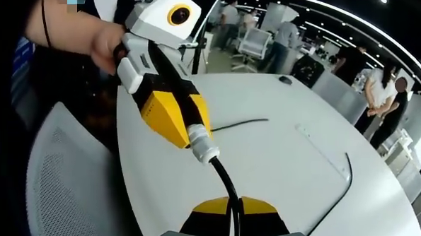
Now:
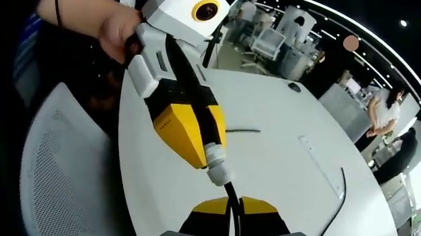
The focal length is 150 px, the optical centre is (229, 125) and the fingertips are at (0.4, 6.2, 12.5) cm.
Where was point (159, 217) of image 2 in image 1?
[164, 222]
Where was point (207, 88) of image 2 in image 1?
[189, 82]
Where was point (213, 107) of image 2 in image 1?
[194, 96]
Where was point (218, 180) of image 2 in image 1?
[202, 155]
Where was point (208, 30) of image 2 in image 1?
[184, 32]
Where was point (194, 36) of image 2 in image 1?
[172, 39]
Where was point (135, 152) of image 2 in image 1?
[136, 159]
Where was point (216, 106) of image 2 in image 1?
[198, 95]
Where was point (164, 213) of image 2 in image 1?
[168, 218]
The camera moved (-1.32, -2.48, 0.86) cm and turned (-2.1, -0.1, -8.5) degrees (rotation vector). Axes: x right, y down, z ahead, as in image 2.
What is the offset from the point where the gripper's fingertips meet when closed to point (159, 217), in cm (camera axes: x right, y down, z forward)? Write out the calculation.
In image 1: (164, 222)
Lens distortion: too large to triangulate
Depth by eye: about 20.9 cm
Right of the camera: about -12.5 cm
Down from the camera: about 16.3 cm
Offset = (right, down, depth) - fingertips = (-12.5, 16.3, 20.9) - (0.4, 6.2, 12.5) = (-12.9, 10.1, 8.4) cm
Is that point where the fingertips would close? no
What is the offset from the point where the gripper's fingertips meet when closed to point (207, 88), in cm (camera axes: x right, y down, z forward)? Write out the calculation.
In image 1: (189, 82)
Lens distortion: too large to triangulate
Depth by eye: about 14.2 cm
Right of the camera: about -2.2 cm
Down from the camera: about -3.6 cm
Offset = (right, down, depth) - fingertips = (-2.2, -3.6, 14.2) - (0.4, 6.2, 12.5) = (-2.6, -9.8, 1.7) cm
Is that point where the fingertips would close? no
